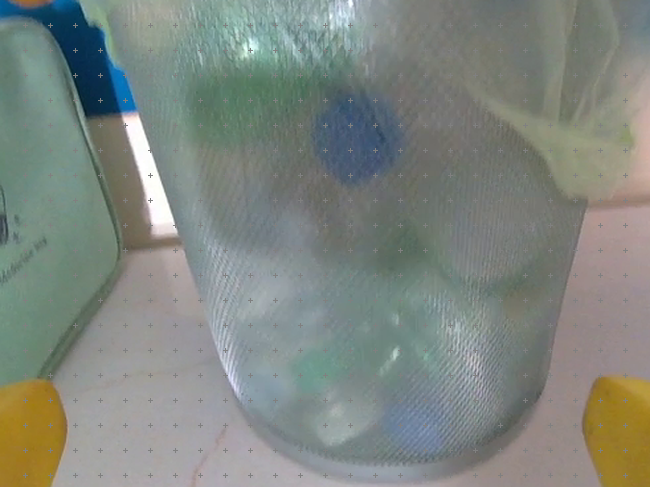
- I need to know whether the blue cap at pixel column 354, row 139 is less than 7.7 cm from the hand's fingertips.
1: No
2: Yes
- 1
